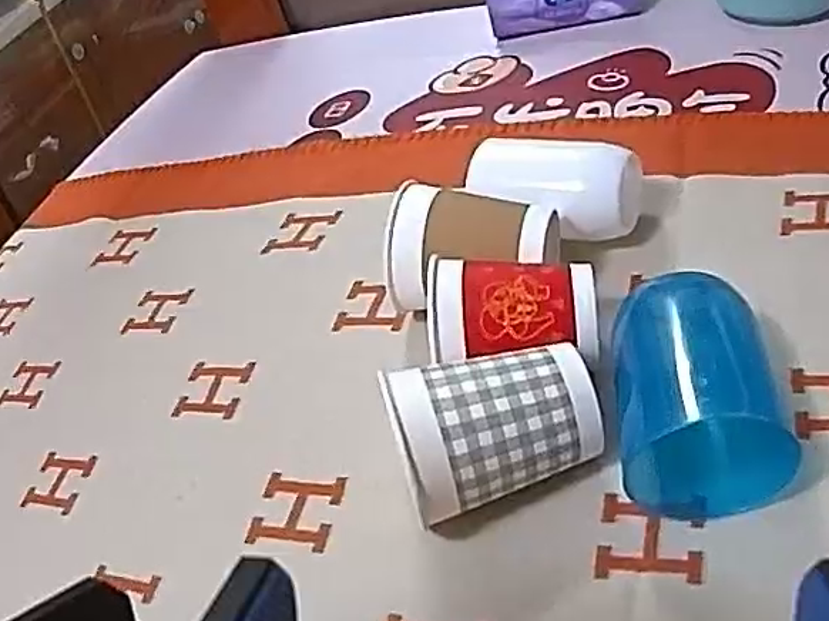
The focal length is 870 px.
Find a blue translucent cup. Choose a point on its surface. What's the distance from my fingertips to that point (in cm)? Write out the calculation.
Where the fingertips would meet: at (552, 581), depth ≈ 12.9 cm
Blue translucent cup: at (711, 443), depth ≈ 36.1 cm
Forward = object depth − fingertip depth = 36.1 − 12.9 = 23.2 cm
Right of the fingertips ≈ 6.9 cm
Down from the fingertips ≈ 0.7 cm
Straight-line distance = √(forward² + right² + down²) = √(23.2² + 6.9² + 0.7²) = 24.2 cm
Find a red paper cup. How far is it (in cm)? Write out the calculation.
Location: (489, 308)
Opposite edges: (430, 309), (598, 315)
Size in pixels = √((598 − 430)² + (315 − 309)²) = 168 px
True size ≈ 7.8 cm
Depth = focal length × true size / size in pixels = 870 × 7.8 / 168 = 40.4 cm
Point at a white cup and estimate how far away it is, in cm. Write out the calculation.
Location: (584, 180)
Opposite edges: (466, 182), (641, 195)
Size in pixels = √((641 − 466)² + (195 − 182)²) = 175 px
True size ≈ 10.0 cm
Depth = focal length × true size / size in pixels = 870 × 10.0 / 175 = 49.7 cm
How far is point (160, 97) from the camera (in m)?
0.871
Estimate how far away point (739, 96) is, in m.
0.616
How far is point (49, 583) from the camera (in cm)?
40.2
